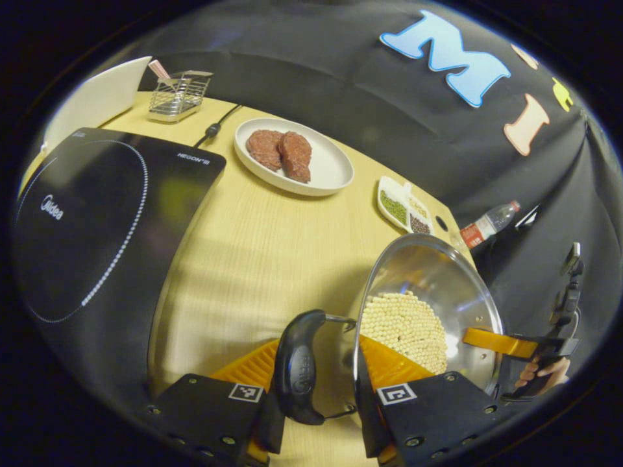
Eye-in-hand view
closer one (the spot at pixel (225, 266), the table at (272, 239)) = The spot at pixel (225, 266)
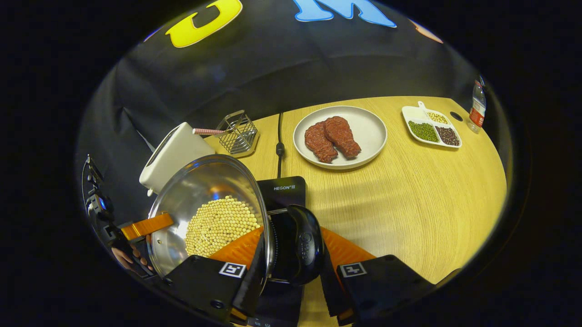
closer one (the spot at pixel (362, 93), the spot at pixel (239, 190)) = The spot at pixel (239, 190)
